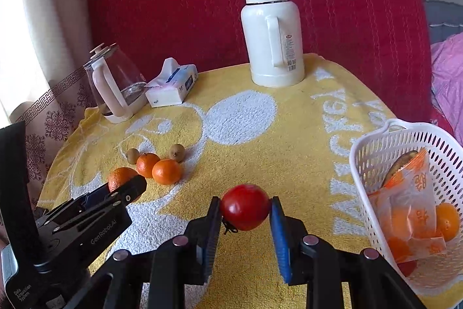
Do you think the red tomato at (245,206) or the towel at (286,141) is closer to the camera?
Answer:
red tomato
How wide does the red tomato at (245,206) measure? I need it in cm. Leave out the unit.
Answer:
2.7
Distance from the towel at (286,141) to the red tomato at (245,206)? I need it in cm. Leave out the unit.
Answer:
19.3
